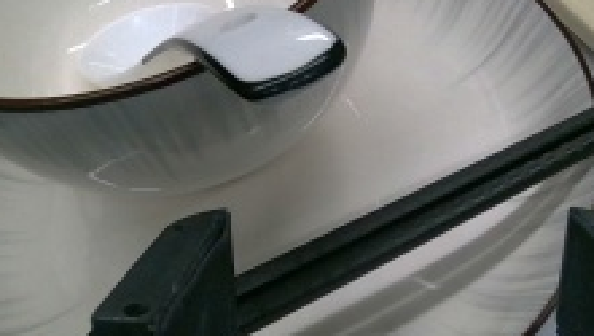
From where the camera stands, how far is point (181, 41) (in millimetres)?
104

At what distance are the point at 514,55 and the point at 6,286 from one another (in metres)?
0.156

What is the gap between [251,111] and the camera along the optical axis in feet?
0.390

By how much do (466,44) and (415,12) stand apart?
23mm

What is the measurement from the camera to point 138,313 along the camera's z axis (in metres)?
0.070

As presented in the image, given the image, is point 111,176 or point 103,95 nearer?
point 103,95

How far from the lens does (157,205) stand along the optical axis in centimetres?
17.7

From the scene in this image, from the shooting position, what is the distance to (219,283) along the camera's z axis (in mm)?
86

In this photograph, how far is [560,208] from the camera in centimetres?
13.6

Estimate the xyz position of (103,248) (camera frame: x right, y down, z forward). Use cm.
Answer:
(-5.5, 2.3, 17.1)

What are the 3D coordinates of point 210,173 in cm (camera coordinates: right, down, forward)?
(-1.9, 0.1, 13.5)

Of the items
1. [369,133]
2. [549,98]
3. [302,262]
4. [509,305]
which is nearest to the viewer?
[302,262]

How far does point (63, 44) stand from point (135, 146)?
73mm

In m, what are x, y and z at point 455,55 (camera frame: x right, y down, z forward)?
(0.051, -0.036, 0.187)

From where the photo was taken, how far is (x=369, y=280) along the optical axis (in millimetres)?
150

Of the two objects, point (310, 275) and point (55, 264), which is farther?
point (55, 264)

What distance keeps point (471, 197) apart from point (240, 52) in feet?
0.168

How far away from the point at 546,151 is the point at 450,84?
6.9 centimetres

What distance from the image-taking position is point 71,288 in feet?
0.532

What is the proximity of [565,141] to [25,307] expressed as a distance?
5.47 inches

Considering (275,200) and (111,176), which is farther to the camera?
(275,200)

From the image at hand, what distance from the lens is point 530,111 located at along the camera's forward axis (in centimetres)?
16.2

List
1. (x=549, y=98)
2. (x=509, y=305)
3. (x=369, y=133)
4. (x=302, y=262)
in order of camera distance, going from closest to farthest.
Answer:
1. (x=302, y=262)
2. (x=509, y=305)
3. (x=549, y=98)
4. (x=369, y=133)
